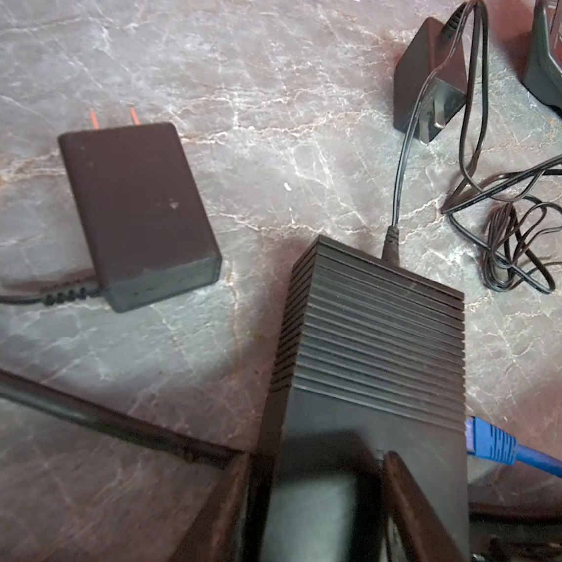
The end effector points straight at the black power adapter at pixel (153,246) after shifting 47 mm left and 52 mm up.
The gap between the jaw tips and the plug at pixel (444,97) is about 178 mm.
The forward distance from the fingertips along the gripper's axis to the black power adapter at pixel (153,246) is 32 mm.
